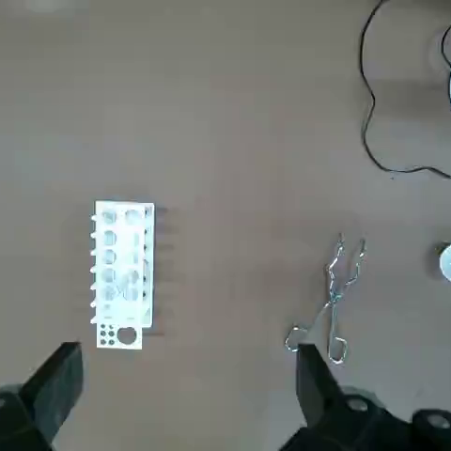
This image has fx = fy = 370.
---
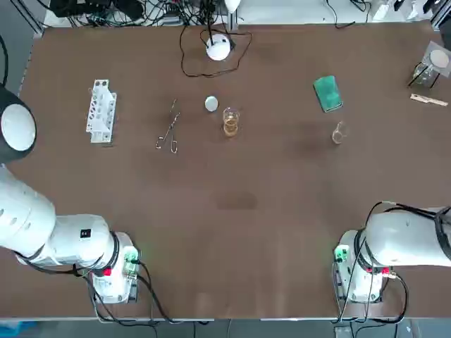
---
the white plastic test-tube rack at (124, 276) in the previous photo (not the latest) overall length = 0.222 meters
